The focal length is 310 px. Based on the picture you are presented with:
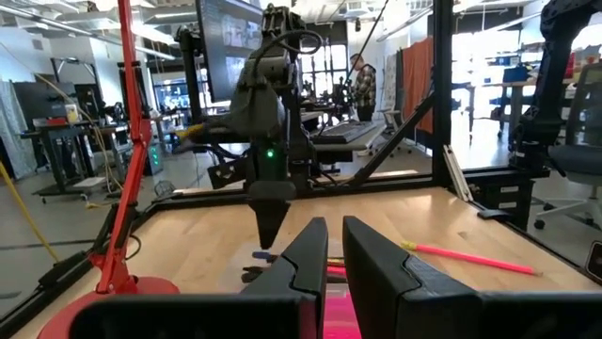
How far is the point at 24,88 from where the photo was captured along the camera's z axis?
13.338 feet

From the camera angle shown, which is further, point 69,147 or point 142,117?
point 69,147

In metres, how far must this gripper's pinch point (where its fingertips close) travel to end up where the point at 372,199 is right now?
0.658

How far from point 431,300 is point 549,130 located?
903 mm

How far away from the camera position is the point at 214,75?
4.005ft

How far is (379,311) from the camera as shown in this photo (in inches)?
2.77

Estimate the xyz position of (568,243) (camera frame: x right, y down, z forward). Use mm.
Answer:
(1729, 461, 1966)

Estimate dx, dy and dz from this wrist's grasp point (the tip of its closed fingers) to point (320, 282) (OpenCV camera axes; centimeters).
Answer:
(-0.7, 0.3, -4.7)

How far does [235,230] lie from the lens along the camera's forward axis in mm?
639

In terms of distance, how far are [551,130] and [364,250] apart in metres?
0.885

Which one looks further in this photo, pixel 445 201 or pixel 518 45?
pixel 518 45

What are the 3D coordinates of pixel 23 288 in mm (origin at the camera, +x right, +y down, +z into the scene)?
(-2004, 831, 2167)

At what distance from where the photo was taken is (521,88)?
11.857ft

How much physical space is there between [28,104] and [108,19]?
181.8 cm

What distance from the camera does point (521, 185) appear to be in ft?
2.574

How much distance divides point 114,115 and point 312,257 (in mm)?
5441

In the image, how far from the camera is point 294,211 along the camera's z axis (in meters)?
0.713

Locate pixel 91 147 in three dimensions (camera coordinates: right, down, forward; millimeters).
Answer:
(-3186, -380, 4543)

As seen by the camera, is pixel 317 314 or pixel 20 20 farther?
pixel 20 20

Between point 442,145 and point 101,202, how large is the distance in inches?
169.78

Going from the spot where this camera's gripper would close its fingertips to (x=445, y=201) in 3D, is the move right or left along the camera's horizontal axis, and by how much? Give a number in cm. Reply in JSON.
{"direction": "right", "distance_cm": 31.2}

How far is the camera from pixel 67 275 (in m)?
0.473

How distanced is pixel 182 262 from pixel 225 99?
908 millimetres

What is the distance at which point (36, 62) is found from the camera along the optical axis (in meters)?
4.643

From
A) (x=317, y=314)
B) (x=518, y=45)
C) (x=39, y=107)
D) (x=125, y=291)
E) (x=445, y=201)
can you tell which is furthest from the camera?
(x=518, y=45)

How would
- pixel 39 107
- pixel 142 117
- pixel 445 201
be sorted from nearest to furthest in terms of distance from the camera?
1. pixel 142 117
2. pixel 445 201
3. pixel 39 107

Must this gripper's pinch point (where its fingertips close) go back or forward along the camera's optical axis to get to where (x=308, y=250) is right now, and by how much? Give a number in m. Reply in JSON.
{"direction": "back", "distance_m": 0.031}
